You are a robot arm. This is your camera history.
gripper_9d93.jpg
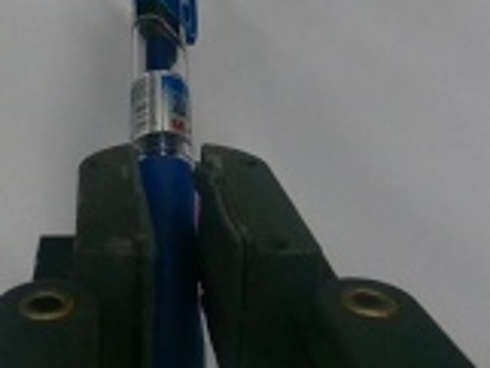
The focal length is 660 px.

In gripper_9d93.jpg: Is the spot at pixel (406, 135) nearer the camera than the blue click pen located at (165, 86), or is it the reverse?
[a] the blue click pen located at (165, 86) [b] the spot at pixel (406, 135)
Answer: [a] the blue click pen located at (165, 86)
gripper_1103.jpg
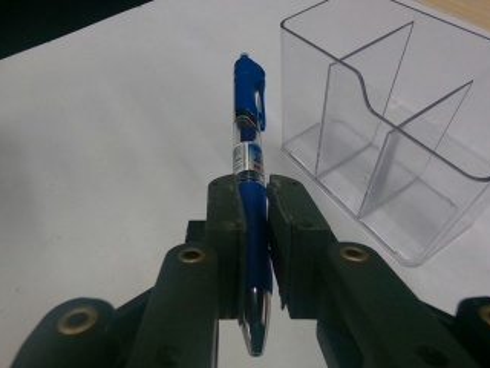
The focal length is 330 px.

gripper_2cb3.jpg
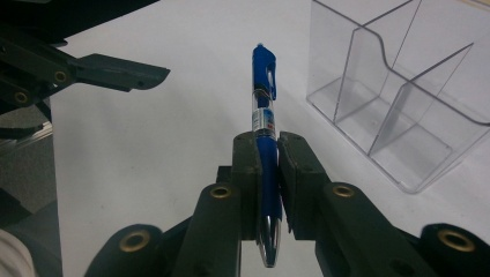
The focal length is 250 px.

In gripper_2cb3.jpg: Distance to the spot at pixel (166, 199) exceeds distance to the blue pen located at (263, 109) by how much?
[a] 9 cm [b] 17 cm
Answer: [a] 9 cm
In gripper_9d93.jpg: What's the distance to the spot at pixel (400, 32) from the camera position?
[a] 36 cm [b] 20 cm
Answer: [b] 20 cm
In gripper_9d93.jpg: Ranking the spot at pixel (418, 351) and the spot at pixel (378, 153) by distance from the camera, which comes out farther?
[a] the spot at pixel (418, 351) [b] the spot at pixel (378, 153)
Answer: [b] the spot at pixel (378, 153)
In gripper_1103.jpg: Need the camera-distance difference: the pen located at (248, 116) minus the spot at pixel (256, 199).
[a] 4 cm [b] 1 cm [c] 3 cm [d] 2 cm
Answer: [a] 4 cm
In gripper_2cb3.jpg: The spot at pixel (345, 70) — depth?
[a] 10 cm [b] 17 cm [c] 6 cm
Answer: [b] 17 cm
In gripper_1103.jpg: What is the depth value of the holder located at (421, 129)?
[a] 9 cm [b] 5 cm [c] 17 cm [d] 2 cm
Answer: [c] 17 cm
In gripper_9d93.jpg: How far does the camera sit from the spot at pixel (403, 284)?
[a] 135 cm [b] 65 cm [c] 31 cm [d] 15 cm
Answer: [d] 15 cm
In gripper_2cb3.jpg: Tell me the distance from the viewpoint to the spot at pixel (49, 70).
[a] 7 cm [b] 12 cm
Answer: [b] 12 cm
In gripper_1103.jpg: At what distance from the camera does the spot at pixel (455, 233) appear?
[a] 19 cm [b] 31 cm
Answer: [a] 19 cm
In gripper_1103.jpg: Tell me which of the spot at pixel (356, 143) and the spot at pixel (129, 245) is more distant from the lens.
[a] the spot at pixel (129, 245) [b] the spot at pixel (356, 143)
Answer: [a] the spot at pixel (129, 245)
